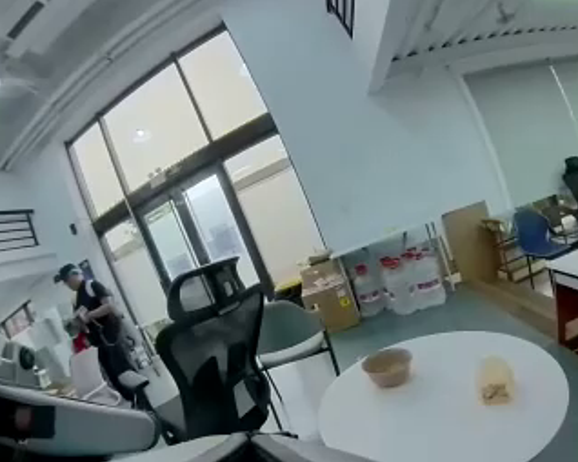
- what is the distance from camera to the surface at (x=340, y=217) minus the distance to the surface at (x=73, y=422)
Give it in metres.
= 3.24
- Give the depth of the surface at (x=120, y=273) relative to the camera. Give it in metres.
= 4.04
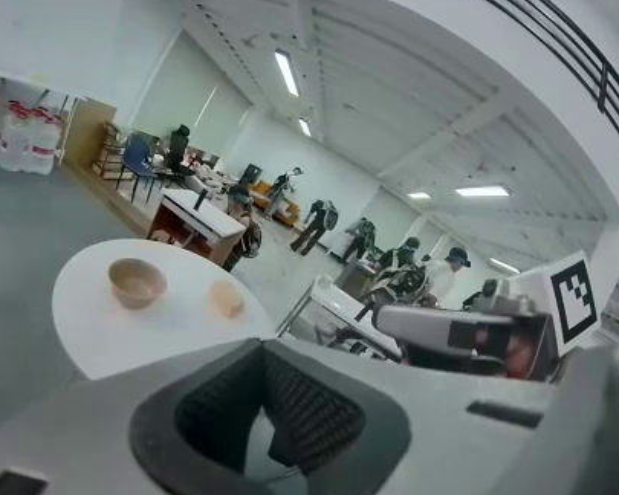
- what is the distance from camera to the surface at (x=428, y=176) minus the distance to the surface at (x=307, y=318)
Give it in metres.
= 2.37
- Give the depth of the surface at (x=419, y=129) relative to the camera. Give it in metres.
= 3.01
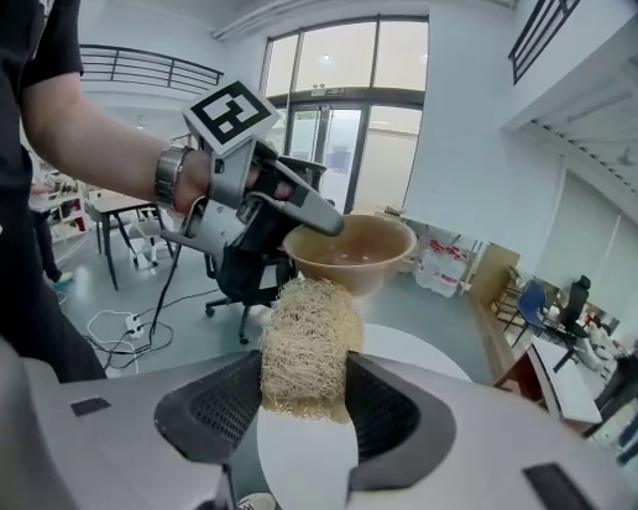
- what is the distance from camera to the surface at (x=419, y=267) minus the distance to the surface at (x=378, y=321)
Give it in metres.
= 0.78
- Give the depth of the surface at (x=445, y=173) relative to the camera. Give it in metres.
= 2.32
